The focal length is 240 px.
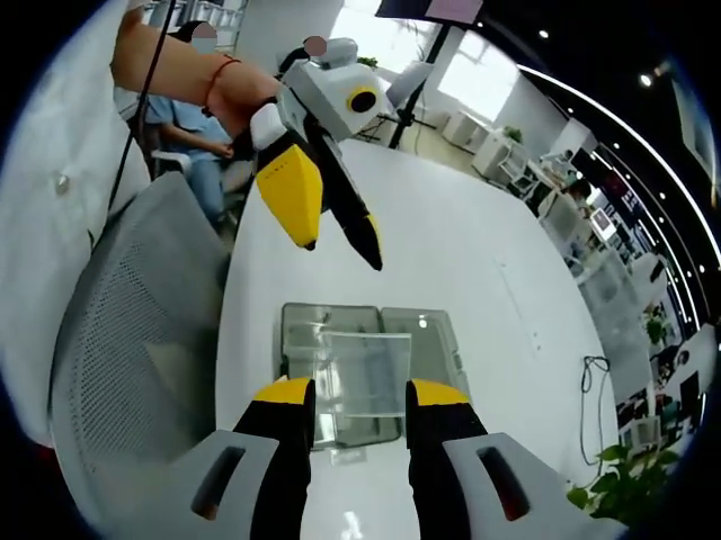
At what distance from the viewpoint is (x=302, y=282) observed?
33.0 cm

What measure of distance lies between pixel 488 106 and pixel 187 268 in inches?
227.77

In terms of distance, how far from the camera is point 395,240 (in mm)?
447

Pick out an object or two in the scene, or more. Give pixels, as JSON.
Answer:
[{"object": "divider", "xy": [363, 366]}, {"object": "box", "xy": [299, 338]}, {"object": "grey mesh chair", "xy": [135, 315]}]

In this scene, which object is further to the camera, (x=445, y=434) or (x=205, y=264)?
(x=205, y=264)

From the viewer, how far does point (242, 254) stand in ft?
1.060

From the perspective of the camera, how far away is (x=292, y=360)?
24.1 cm

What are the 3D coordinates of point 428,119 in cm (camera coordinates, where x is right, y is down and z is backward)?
(139.4, -321.8, -402.6)

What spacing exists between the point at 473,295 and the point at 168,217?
19.79 inches

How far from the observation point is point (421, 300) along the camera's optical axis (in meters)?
0.379

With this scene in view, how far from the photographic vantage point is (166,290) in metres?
0.202

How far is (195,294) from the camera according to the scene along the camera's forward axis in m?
0.247

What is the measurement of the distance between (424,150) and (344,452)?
355.2 cm

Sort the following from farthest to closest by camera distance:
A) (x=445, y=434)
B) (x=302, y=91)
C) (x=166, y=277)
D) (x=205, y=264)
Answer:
1. (x=205, y=264)
2. (x=166, y=277)
3. (x=302, y=91)
4. (x=445, y=434)

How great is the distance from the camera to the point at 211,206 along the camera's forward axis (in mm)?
760

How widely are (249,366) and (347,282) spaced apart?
0.601ft

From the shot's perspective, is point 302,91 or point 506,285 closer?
point 302,91

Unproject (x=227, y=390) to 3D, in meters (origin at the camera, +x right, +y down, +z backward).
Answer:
(-0.150, 0.129, -0.213)
